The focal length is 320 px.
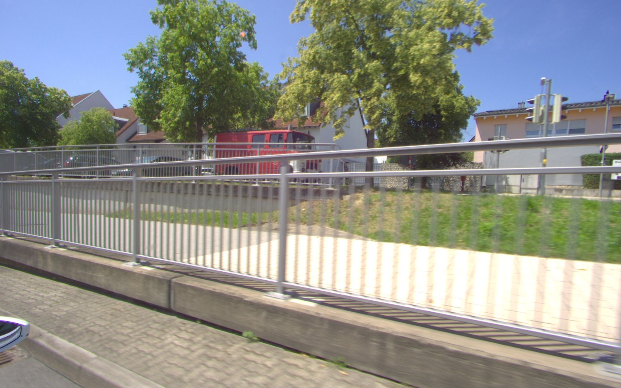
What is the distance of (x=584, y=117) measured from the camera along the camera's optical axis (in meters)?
24.2

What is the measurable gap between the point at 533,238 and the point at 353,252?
322 cm

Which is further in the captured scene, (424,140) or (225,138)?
(424,140)

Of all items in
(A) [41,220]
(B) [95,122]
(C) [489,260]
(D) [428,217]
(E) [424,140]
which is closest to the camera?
(C) [489,260]

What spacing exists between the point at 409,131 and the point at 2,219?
19.0 meters

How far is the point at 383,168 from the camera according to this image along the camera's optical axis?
2677 cm

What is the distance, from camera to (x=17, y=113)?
820 inches

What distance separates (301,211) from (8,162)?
20759 millimetres

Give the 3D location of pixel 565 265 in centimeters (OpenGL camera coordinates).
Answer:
(350, -87, -437)

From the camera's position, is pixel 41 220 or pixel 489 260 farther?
pixel 41 220

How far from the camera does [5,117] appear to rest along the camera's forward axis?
20540 mm

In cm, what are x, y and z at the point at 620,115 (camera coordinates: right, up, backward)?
(2242, 584, -2301)

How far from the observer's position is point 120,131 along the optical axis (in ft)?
162

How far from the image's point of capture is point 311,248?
548 centimetres

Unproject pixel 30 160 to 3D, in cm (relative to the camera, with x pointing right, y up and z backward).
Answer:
(-1334, 179, -1510)

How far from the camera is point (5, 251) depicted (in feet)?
20.6

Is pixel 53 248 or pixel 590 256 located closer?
pixel 590 256

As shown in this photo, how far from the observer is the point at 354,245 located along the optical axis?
226 inches

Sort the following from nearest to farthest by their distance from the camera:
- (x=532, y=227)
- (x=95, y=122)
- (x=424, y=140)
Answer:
(x=532, y=227)
(x=424, y=140)
(x=95, y=122)

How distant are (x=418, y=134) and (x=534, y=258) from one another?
15.6 m

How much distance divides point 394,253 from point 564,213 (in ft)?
14.7

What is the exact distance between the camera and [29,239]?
6.25 m

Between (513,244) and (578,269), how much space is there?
4.44ft
